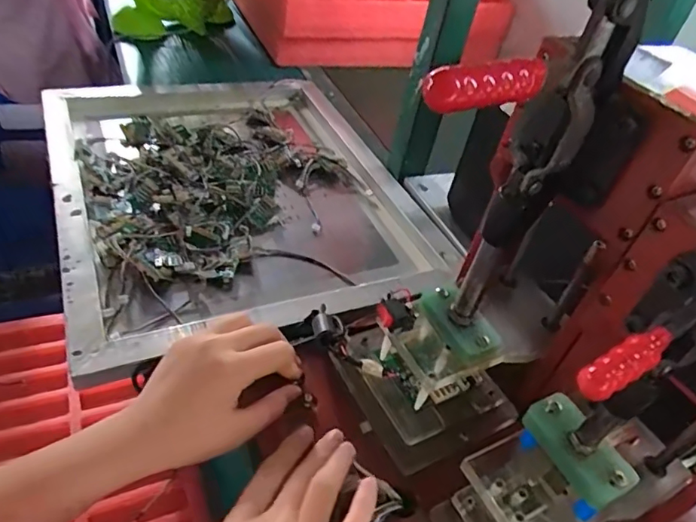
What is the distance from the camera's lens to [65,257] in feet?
1.656

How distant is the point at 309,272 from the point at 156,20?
2.007 feet

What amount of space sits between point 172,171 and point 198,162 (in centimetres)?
4.2

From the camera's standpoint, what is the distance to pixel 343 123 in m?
0.864

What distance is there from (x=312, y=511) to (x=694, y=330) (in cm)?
20.7

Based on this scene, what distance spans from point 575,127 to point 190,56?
839mm

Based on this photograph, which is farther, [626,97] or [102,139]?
[102,139]

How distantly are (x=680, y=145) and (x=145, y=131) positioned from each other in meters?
0.606

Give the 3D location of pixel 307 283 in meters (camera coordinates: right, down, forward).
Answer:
(-0.043, 0.024, 0.558)

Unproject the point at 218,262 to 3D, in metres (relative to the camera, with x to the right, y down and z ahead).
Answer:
(-0.135, 0.002, 0.551)

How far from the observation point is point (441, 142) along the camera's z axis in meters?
0.684

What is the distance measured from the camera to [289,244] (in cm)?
60.3

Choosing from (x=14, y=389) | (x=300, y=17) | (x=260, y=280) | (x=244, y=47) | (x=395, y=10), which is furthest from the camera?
(x=244, y=47)

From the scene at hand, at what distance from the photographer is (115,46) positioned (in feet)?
2.964

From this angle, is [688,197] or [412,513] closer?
[688,197]

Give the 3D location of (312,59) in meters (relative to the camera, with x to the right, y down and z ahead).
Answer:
(-0.065, -0.371, 0.971)

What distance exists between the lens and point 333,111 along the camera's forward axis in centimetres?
87.7

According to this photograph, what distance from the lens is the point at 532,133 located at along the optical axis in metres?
0.276

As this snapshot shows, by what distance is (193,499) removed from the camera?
1.974 feet

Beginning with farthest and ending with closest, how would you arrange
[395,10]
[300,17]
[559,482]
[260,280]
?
1. [395,10]
2. [300,17]
3. [260,280]
4. [559,482]

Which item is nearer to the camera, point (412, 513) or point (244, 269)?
point (412, 513)

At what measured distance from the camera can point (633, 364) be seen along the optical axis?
0.669ft

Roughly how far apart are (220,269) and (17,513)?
0.281m
